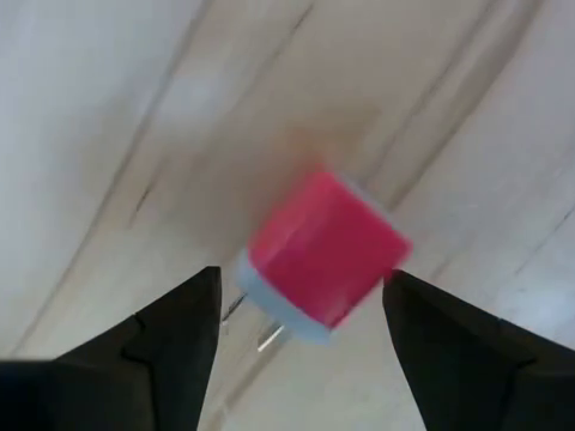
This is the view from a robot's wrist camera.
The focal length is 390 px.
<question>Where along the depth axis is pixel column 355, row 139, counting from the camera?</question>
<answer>106 mm</answer>
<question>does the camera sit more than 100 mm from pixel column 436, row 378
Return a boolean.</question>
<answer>false</answer>
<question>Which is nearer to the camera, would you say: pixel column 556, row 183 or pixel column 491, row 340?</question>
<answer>pixel column 491, row 340</answer>
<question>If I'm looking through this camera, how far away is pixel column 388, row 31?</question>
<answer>96 mm</answer>
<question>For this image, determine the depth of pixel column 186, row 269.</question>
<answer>116 mm</answer>
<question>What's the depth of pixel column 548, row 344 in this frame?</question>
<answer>67 mm</answer>
